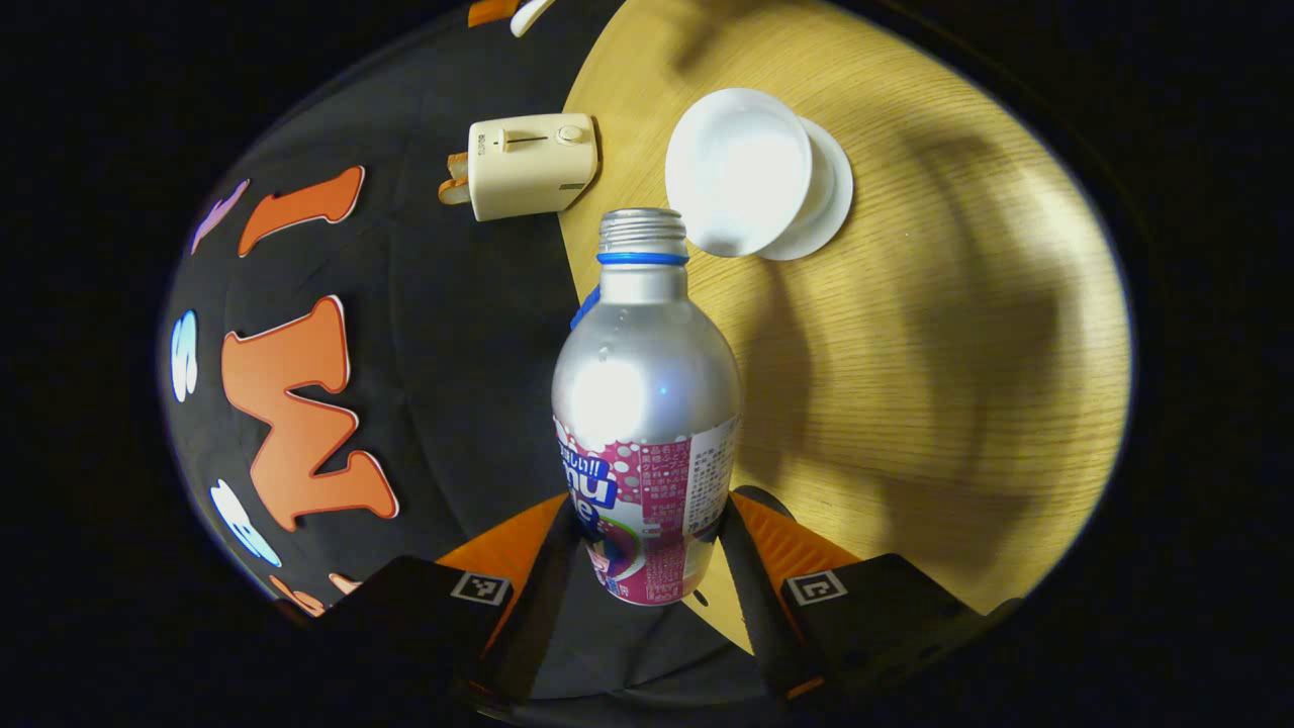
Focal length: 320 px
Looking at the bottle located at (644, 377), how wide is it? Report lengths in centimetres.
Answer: 5.6
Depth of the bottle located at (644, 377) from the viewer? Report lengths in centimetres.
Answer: 8.2
